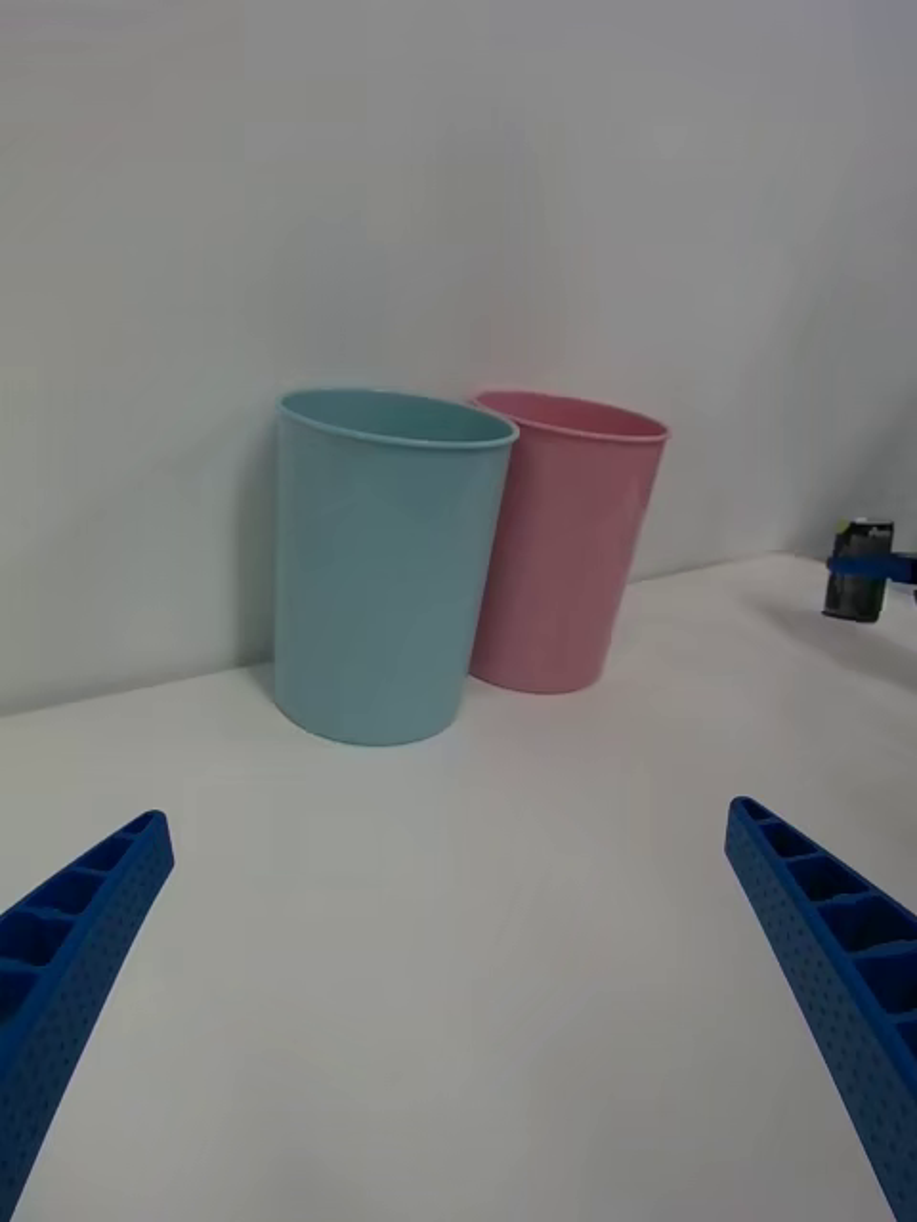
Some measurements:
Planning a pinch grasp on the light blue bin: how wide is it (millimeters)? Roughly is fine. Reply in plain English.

From the image, the width of the light blue bin is estimated at 138 millimetres.

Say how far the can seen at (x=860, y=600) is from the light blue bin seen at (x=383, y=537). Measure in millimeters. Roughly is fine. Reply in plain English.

The straight-line distance between the can seen at (x=860, y=600) and the light blue bin seen at (x=383, y=537) is 646 millimetres.

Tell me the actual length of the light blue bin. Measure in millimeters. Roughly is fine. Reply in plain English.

The longest side of the light blue bin is approximately 261 millimetres.

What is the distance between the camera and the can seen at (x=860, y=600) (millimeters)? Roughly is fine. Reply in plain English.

In camera coordinates, the can seen at (x=860, y=600) has a depth of 854 millimetres.

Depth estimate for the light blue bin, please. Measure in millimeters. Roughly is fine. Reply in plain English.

The range from the camera to the light blue bin is 455 millimetres.

